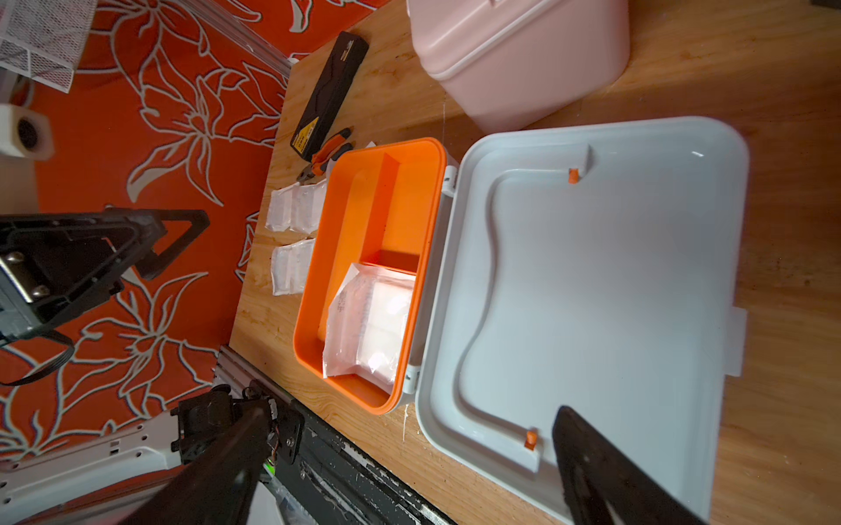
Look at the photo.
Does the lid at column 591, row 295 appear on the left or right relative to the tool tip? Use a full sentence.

With respect to the fingers, the lid is located on the right.

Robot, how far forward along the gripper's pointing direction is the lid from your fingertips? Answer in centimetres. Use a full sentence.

Ignoring sideways offset, the lid is ahead of the fingertips along the approach axis by 10.1 centimeters.

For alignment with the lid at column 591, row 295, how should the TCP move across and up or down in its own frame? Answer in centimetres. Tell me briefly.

The gripper should go 11.7 centimeters right and 2.0 centimeters down.

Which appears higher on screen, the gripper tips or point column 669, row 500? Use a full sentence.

The gripper tips are higher in the camera image.

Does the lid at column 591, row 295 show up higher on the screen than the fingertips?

Yes.

